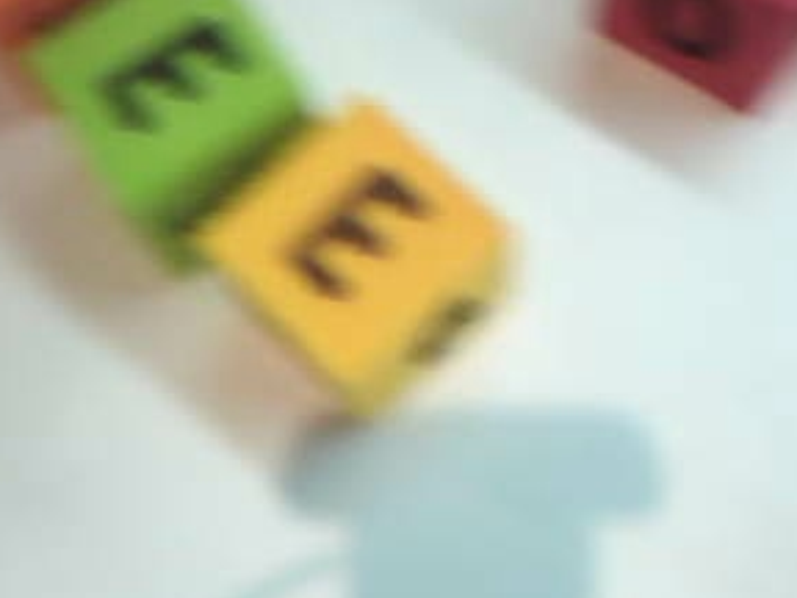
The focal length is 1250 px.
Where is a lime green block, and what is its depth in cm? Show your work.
Location: (167, 76)
Edge pixels: (94, 168), (273, 43)
Span in the image = √((273 − 94)² + (168 − 43)²) = 218 px
Real span ≈ 5.0 cm
Depth = focal length × real span ÷ span in the image = 1250 × 5.0 ÷ 218 = 28.7 cm
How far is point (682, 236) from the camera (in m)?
0.32
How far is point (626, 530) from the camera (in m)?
0.30
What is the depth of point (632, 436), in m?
0.31
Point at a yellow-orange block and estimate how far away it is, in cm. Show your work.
Location: (358, 245)
Edge pixels: (277, 159), (451, 342)
Span in the image = √((451 − 277)² + (342 − 159)²) = 253 px
Real span ≈ 5.8 cm
Depth = focal length × real span ÷ span in the image = 1250 × 5.8 ÷ 253 = 28.7 cm
